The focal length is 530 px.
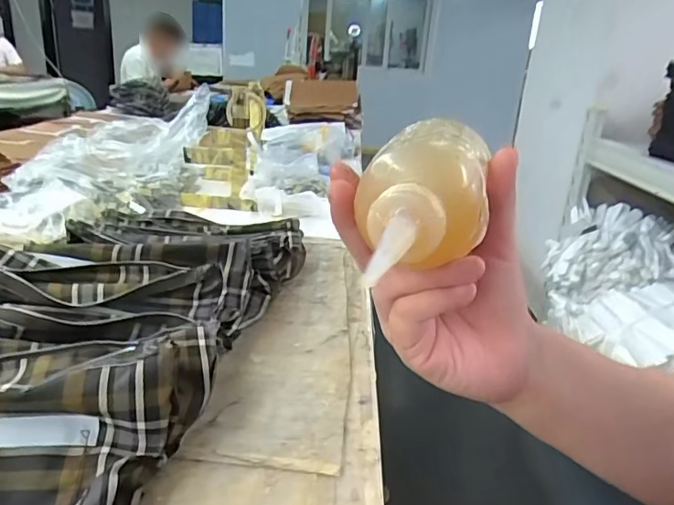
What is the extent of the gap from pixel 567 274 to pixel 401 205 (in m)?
1.815

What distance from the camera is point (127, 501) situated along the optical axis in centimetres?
39.9

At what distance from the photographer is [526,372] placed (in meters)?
0.292

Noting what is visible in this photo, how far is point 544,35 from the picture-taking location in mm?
2260

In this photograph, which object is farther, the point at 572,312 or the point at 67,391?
the point at 572,312

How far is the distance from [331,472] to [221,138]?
1.047m

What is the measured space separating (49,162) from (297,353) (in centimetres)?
62.0

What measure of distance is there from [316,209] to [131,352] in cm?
76.3

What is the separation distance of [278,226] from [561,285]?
1296mm

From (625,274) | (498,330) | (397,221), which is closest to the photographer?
(397,221)

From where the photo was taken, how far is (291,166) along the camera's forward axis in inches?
50.97

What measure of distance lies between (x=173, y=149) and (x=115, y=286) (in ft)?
2.413

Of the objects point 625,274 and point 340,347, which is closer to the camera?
point 340,347

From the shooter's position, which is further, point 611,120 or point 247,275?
point 611,120

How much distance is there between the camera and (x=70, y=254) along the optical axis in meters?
0.639

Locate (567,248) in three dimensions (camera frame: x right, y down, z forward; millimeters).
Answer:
(795, -12, 1840)

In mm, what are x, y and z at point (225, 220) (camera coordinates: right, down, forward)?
(-252, -72, 1179)

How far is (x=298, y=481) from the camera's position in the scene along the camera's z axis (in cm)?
44.2

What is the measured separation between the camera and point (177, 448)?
0.466 meters

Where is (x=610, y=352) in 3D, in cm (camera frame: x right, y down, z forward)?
(79.4, 29.0, 155.2)

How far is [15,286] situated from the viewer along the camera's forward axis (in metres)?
0.579

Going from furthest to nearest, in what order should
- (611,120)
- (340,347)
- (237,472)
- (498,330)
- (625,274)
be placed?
1. (611,120)
2. (625,274)
3. (340,347)
4. (237,472)
5. (498,330)

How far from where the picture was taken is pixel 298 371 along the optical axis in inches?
23.31
